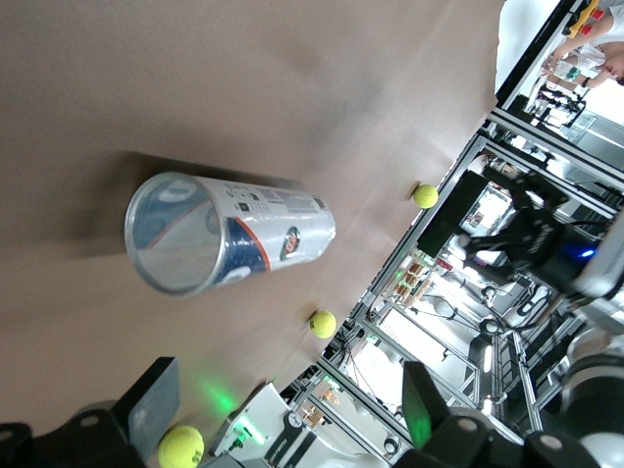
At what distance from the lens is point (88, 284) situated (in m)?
0.252

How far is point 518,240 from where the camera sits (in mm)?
455

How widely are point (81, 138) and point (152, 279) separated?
96mm

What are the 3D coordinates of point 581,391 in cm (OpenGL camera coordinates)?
(29.7, -17.4, -41.1)

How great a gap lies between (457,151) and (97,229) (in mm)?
1288

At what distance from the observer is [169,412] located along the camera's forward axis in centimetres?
14.3

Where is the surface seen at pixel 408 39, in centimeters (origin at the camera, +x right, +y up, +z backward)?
(11.1, 22.3, -43.4)

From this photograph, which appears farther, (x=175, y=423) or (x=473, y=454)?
(x=175, y=423)

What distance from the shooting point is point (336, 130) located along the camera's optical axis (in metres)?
0.421

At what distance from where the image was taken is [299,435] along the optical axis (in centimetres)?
90.8

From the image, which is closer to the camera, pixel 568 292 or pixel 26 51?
pixel 26 51

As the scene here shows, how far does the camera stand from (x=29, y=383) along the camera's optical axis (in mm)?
261

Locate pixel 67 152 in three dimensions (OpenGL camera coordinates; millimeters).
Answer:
(-120, 40, -186)

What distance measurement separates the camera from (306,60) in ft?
0.985

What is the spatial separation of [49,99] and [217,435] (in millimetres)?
899

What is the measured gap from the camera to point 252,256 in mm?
260

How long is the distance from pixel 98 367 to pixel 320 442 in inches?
28.59

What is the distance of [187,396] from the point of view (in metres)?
0.548

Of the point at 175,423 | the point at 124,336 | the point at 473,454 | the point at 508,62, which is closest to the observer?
the point at 473,454

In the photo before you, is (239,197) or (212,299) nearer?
(239,197)

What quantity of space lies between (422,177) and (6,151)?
3.270ft

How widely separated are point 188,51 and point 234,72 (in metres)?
0.042

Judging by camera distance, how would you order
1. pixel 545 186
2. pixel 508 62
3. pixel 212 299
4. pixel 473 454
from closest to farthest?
1. pixel 473 454
2. pixel 212 299
3. pixel 545 186
4. pixel 508 62
